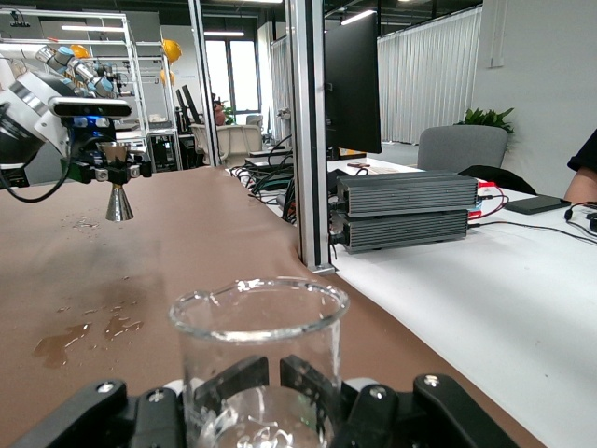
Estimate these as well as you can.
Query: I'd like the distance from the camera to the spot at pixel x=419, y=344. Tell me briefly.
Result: The spot at pixel x=419, y=344 sits about 0.393 m away.
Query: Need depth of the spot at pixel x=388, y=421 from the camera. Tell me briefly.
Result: 0.098 m.
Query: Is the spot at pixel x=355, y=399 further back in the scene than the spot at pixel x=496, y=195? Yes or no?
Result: no
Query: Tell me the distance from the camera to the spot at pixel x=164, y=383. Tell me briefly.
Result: Its depth is about 0.357 m.
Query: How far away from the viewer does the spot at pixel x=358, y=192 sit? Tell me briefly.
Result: It's 0.642 m away.
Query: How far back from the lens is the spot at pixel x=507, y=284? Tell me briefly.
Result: It's about 0.533 m away.
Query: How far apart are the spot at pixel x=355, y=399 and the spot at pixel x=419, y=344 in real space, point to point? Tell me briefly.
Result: About 0.311 m.
